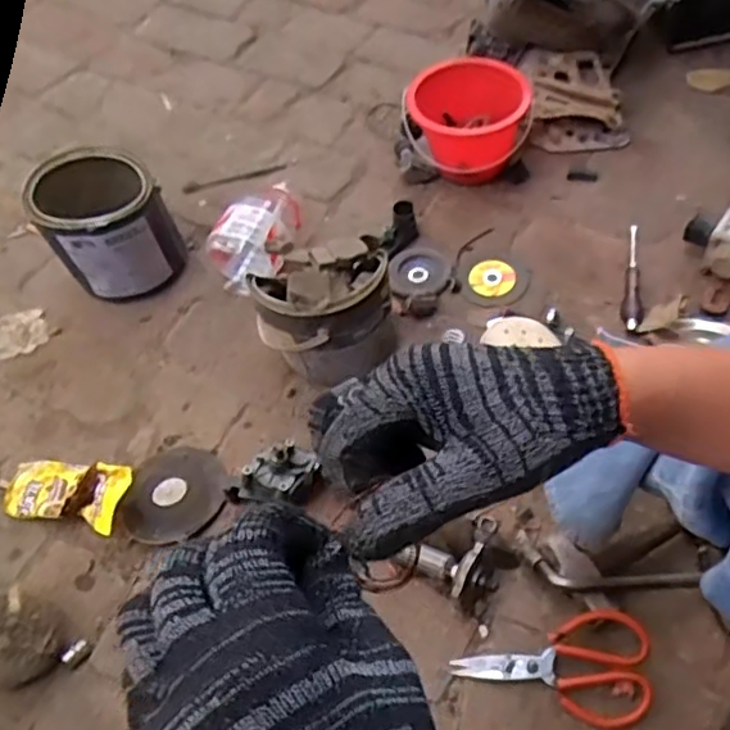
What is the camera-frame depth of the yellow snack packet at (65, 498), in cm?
82.8
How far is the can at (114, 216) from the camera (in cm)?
97.2
